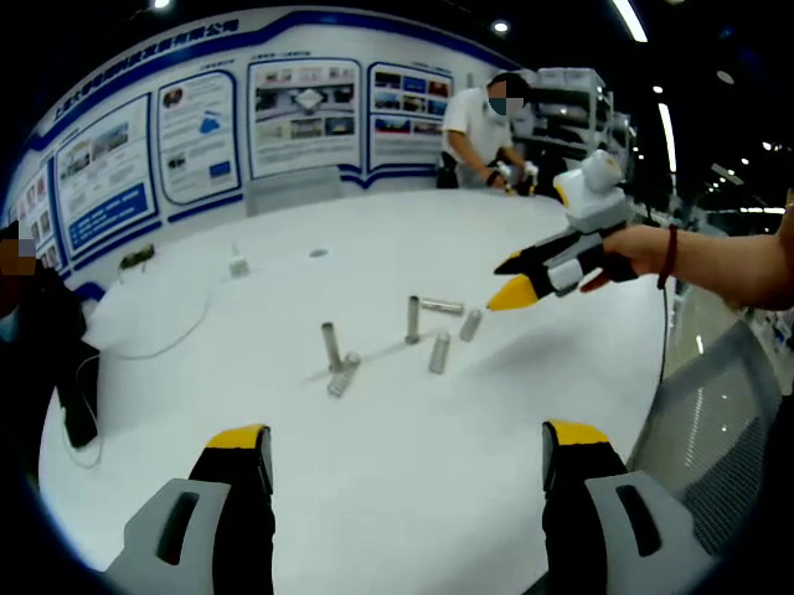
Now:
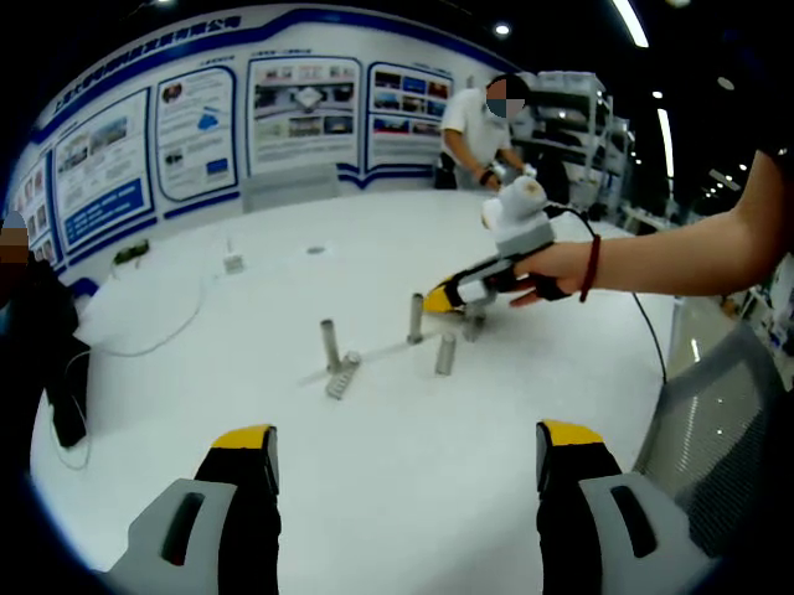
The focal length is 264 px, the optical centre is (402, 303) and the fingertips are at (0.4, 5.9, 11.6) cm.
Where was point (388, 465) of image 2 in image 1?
[385, 459]
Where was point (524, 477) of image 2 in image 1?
[525, 476]
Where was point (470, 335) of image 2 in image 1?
[466, 335]
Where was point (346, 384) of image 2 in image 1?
[347, 383]
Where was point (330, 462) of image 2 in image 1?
[330, 457]
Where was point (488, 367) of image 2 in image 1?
[483, 366]
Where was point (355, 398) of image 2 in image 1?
[355, 396]
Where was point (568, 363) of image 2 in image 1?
[566, 362]
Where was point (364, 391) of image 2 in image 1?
[364, 389]
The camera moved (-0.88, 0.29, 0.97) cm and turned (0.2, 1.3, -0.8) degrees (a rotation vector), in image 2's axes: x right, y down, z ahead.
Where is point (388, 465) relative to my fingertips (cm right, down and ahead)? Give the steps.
Same point in image 1: (385, 459)
Lens distortion: too large to triangulate
Depth ≈ 17.1 cm
Right of the camera ≈ -1.0 cm
Down from the camera ≈ 12.2 cm
Offset = (right, down, depth) − fingertips = (-1.0, 12.2, 17.1) − (0.4, 5.9, 11.6) = (-1.4, 6.3, 5.5) cm
Between the fingers? no
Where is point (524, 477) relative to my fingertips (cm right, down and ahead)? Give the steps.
Same point in image 1: (525, 476)
Lens distortion: too large to triangulate
Depth ≈ 15.5 cm
Right of the camera ≈ 9.4 cm
Down from the camera ≈ 13.5 cm
Offset = (right, down, depth) − fingertips = (9.4, 13.5, 15.5) − (0.4, 5.9, 11.6) = (9.0, 7.6, 3.9) cm
Between the fingers? no
